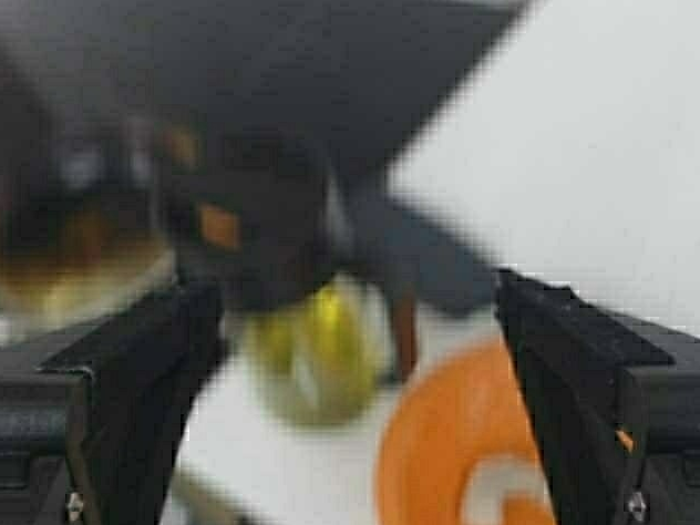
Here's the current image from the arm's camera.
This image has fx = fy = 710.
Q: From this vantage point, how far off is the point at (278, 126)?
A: roughly 55.0 cm
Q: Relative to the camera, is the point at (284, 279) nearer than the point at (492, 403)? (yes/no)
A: yes
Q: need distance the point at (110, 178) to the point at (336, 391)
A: roughly 23.7 cm
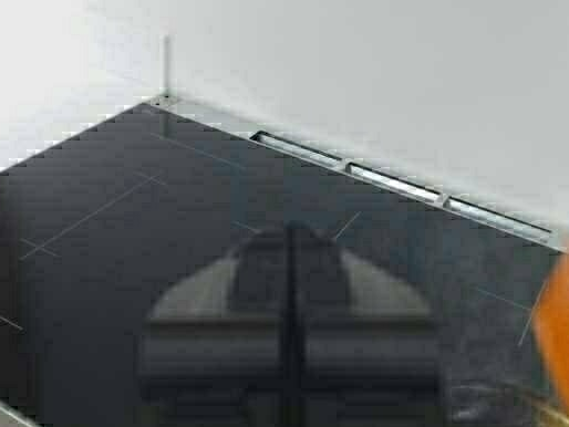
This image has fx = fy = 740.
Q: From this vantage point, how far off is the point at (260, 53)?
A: roughly 96.9 cm
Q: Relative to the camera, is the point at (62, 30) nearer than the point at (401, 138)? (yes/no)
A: no
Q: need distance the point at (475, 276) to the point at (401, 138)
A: roughly 22.5 cm
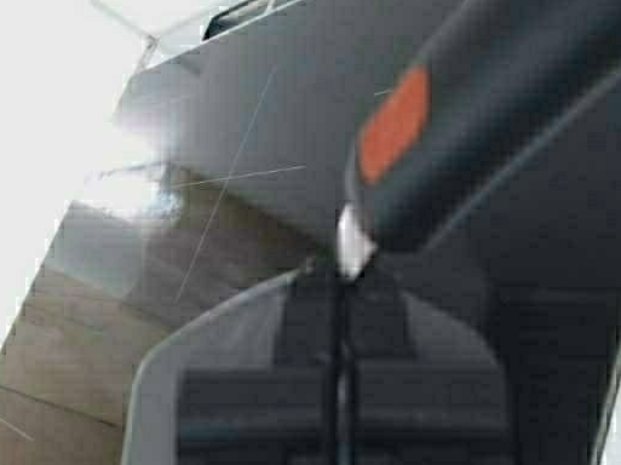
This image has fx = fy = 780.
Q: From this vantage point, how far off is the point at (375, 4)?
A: roughly 56.1 cm
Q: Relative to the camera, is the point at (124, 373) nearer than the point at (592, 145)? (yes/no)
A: no
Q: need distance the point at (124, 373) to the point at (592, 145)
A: roughly 40.9 cm
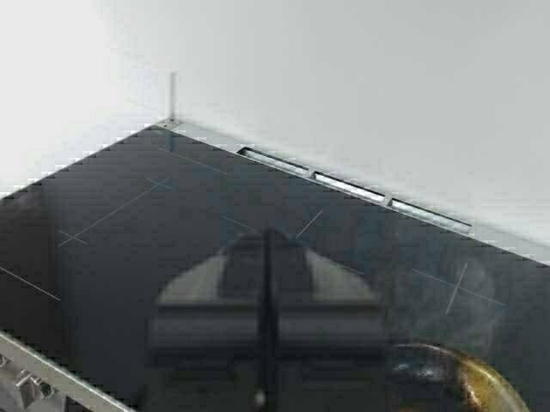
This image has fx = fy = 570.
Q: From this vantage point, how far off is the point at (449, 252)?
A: roughly 81.1 cm
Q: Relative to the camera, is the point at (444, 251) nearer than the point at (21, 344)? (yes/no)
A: no
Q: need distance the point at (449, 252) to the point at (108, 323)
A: roughly 47.3 cm
